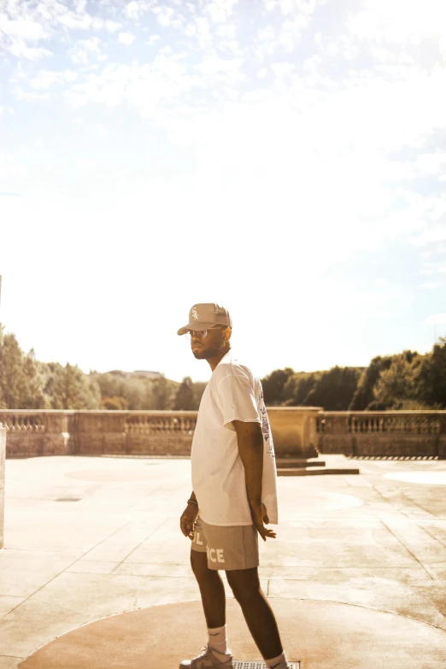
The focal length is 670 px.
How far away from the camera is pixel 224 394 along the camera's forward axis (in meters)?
3.10

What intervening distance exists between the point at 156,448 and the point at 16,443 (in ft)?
11.8

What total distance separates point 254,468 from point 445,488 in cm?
871

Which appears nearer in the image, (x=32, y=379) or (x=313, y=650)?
(x=313, y=650)

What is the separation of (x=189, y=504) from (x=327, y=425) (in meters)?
15.5

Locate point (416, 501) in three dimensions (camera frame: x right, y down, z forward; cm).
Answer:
(274, 236, 947)

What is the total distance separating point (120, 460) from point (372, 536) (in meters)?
9.64

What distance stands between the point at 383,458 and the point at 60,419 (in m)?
8.40

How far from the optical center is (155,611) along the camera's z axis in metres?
4.47

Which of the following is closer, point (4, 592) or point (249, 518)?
point (249, 518)

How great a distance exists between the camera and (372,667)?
3.49 m

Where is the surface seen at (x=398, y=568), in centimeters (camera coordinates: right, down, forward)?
(150, 200, 572)

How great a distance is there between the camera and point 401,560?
6.01 meters

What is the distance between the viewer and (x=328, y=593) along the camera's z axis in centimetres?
496

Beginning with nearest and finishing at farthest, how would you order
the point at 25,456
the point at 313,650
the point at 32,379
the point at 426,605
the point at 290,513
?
the point at 313,650, the point at 426,605, the point at 290,513, the point at 25,456, the point at 32,379

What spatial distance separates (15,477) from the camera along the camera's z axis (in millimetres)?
12172

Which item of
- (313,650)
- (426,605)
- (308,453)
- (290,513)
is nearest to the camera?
(313,650)

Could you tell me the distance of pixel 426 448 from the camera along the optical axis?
59.7 ft

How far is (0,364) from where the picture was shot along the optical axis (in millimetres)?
57500

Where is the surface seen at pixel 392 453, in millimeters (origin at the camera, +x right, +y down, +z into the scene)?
(4632, 3244, 18266)

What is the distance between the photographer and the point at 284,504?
9164mm

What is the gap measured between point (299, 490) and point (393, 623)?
20.8ft
